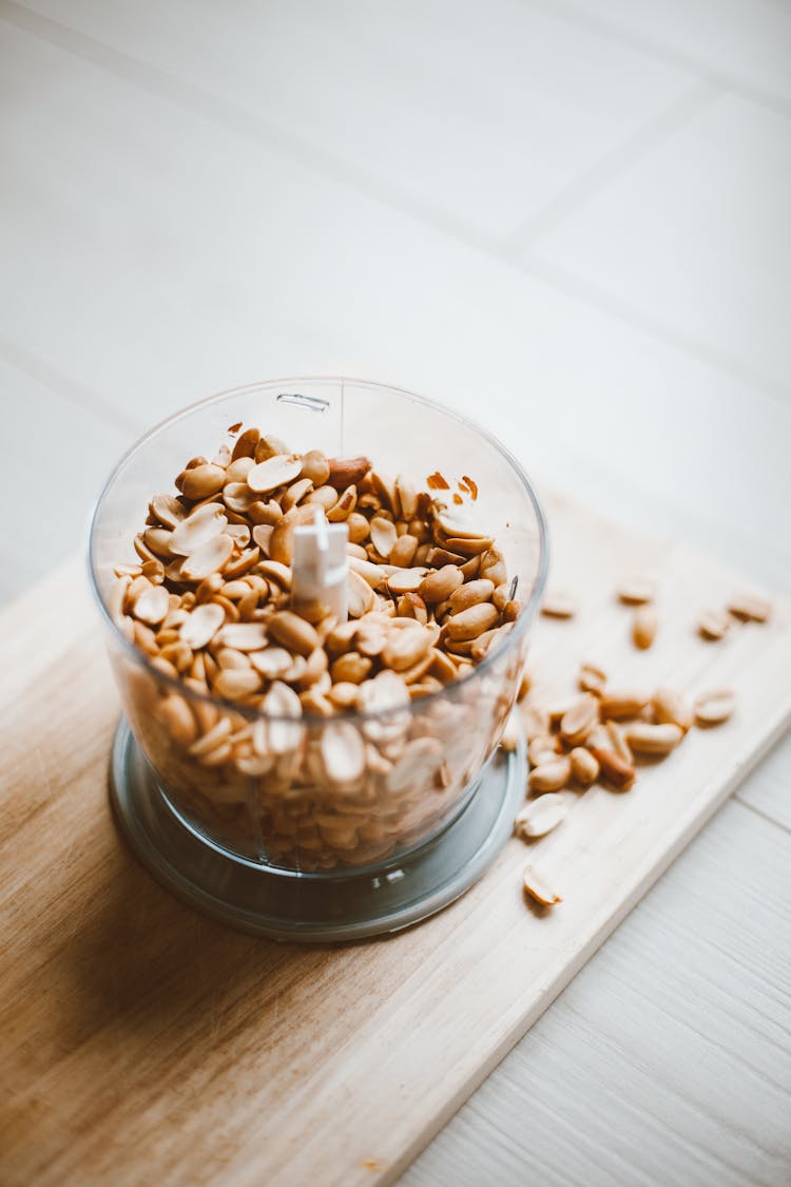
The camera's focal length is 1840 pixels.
If I'm looking through this camera, how far away is the gray plastic base? Report lengths in millimeters. Use a full sentence.
The camera is separated from the gray plastic base by 487 mm.

